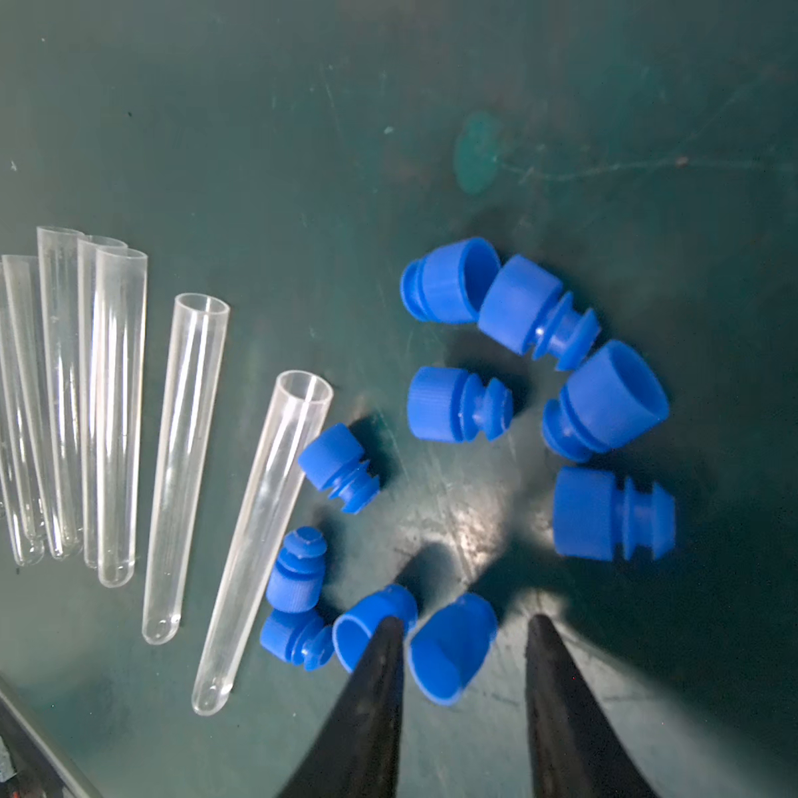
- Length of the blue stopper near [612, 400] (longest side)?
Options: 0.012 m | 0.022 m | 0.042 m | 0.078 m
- 0.022 m
